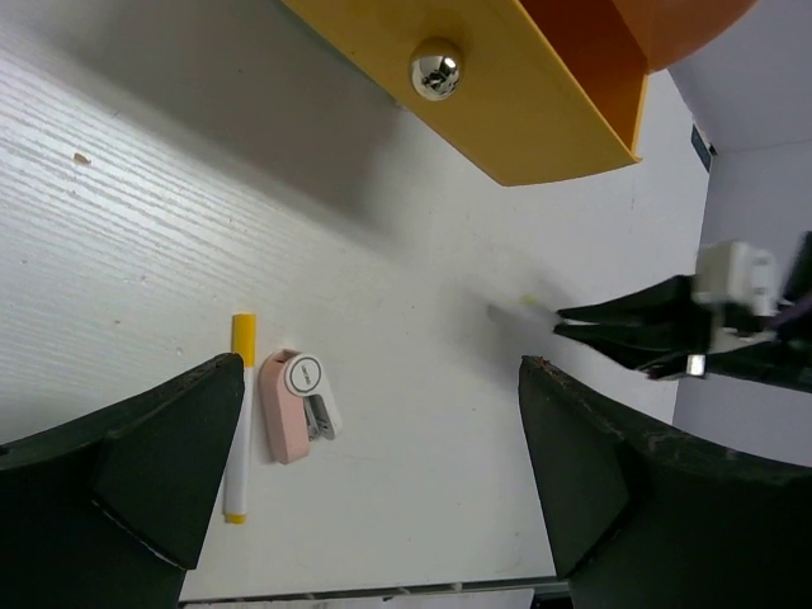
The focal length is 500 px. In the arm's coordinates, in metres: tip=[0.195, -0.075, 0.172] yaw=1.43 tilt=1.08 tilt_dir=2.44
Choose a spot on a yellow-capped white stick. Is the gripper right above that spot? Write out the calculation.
Yellow-capped white stick: pixel (244, 339)
Spot straight below the gripper: (171, 331)
Offset right in the image ≈ 0.039 m
Offset up in the image ≈ -0.007 m
Image right, in the arm's axes = (cos(yaw), sin(yaw)) = (cos(1.43), sin(1.43)) = (0.140, 0.990)
Image up, in the arm's axes = (-sin(yaw), cos(yaw)) = (-0.990, 0.140)
Move = offset right × image right + offset up × image up = 0.039 × (0.140, 0.990) + (-0.007) × (-0.990, 0.140) = (0.012, 0.038) m
Target = tip + move = (0.195, -0.075) + (0.012, 0.038) = (0.207, -0.037) m
Distance to move = √(0.012² + 0.038²) = 0.040 m
Lined up (within 0.02 m)? 0.040 ≥ 0.02, so no
